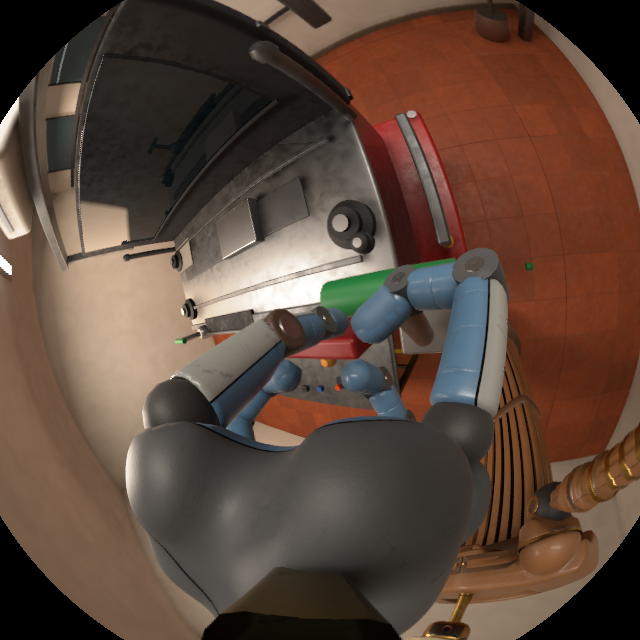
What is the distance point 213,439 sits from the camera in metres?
0.043

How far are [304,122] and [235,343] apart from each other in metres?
0.987

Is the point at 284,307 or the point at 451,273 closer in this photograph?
the point at 451,273

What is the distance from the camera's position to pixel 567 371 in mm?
1117

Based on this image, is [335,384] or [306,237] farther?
[335,384]

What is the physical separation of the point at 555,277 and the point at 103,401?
573.1 centimetres

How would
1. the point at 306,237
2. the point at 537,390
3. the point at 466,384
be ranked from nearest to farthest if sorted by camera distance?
the point at 466,384
the point at 306,237
the point at 537,390

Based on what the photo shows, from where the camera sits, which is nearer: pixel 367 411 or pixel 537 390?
pixel 537 390

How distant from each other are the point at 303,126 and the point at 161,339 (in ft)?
12.962

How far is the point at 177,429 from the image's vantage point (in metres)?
0.039

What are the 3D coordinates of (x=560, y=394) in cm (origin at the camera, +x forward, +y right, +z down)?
(117.8, 228.5, 70.8)

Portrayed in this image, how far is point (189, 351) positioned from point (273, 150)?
393.6 cm

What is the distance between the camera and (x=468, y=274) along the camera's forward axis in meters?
0.072

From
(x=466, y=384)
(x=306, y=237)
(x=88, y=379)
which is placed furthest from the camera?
(x=88, y=379)

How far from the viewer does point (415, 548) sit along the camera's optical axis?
1.7 cm

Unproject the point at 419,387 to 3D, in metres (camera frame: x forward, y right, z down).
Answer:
(2.071, 1.008, 0.684)

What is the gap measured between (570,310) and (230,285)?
260.1 centimetres

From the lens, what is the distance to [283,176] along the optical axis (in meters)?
0.816

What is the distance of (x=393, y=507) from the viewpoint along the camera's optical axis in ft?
0.070

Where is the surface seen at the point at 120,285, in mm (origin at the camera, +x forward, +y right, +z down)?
(2712, -3334, -577)

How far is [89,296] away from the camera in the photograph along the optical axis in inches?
88.18

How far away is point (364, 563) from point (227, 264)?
52.22 inches

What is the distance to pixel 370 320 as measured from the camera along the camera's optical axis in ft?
0.354
